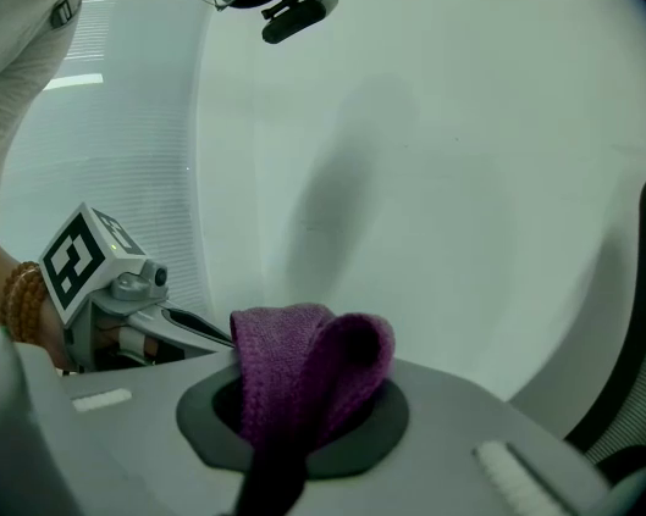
What distance separates the cloth at [310, 365] from the camera?
=> 7.8 cm
How do the point at [259, 287] and the point at [395, 237] compare, which is closer to the camera?
=> the point at [395, 237]
Camera-to-point at [428, 253] range?
=> 38.0 cm
Which is further off, the point at [220, 262] or the point at [183, 233]?
=> the point at [220, 262]
How far does the point at [249, 184] lie from the point of view of this shot?
=> 73.1 cm
